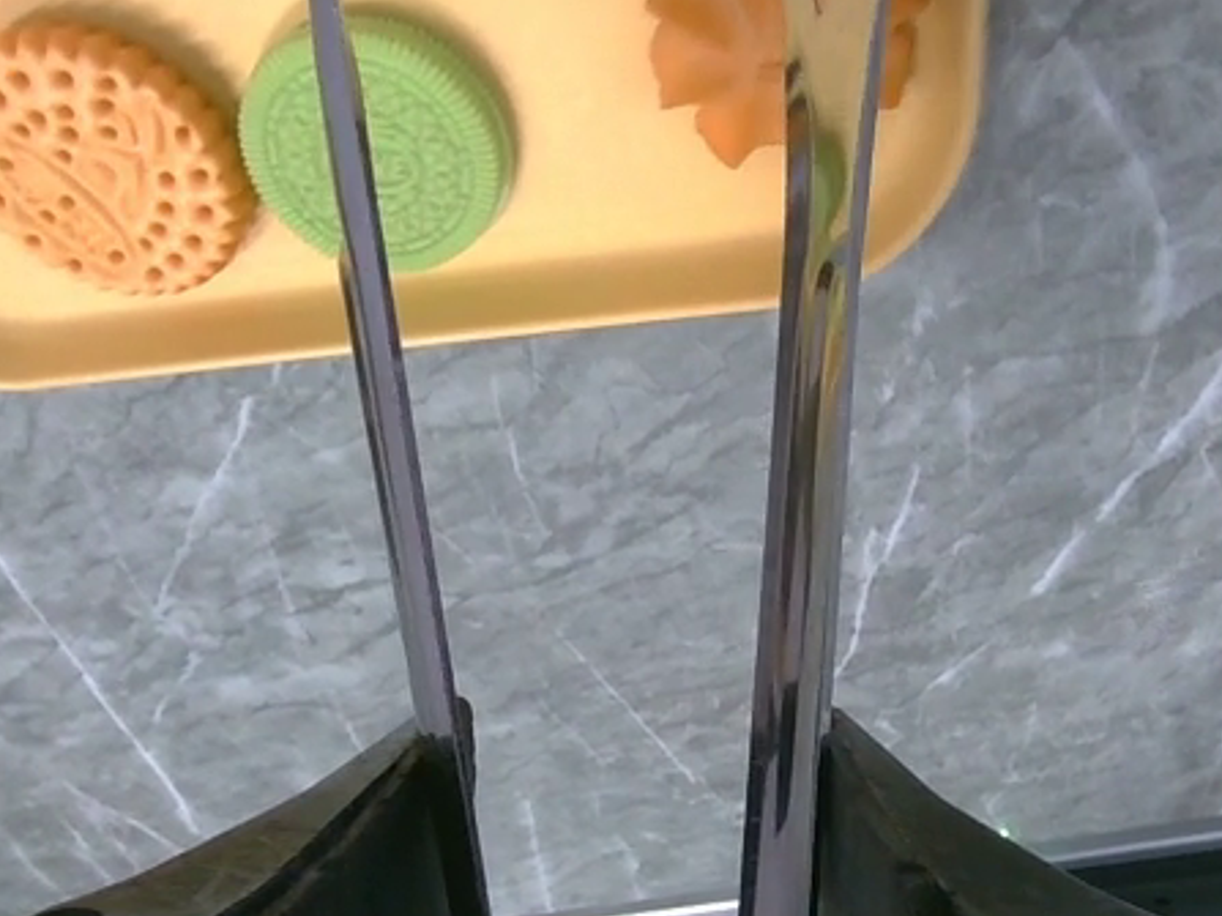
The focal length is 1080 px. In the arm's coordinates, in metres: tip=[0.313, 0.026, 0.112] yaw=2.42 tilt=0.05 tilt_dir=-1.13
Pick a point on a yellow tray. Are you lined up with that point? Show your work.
Yellow tray: at (630, 225)
Spot straight below the gripper: (672, 306)
Error right in the picture ≈ -0.007 m
Error up in the picture ≈ 0.020 m
Picture right, in the arm's axes = (cos(yaw), sin(yaw)) = (cos(2.42), sin(2.42)) = (-0.751, 0.661)
Picture up, in the arm's axes = (-sin(yaw), cos(yaw)) = (-0.661, -0.751)
Move = error right · picture right + error up · picture up = -0.007 · (-0.751, 0.661) + 0.020 · (-0.661, -0.751) = (-0.008, -0.020) m
Goal = tip + move = (0.313, 0.026) + (-0.008, -0.020) = (0.305, 0.006) m
Length of the move = √((-0.008)² + (-0.020)²) = 0.022 m
Lined up (within 0.02 m)? 0.022 ≥ 0.02, so no
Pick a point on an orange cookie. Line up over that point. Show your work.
Orange cookie: at (88, 149)
Spot straight below the gripper: (672, 306)
Error right in the picture ≈ -0.097 m
Error up in the picture ≈ 0.040 m
Picture right, in the arm's axes = (cos(yaw), sin(yaw)) = (cos(2.42), sin(2.42)) = (-0.751, 0.661)
Picture up, in the arm's axes = (-sin(yaw), cos(yaw)) = (-0.661, -0.751)
Move = error right · picture right + error up · picture up = -0.097 · (-0.751, 0.661) + 0.040 · (-0.661, -0.751) = (0.046, -0.094) m
Goal = tip + move = (0.313, 0.026) + (0.046, -0.094) = (0.359, -0.068) m
Length of the move = √(0.046² + (-0.094)²) = 0.105 m
Lined up already (within 0.02 m)? 0.105 ≥ 0.02, so no
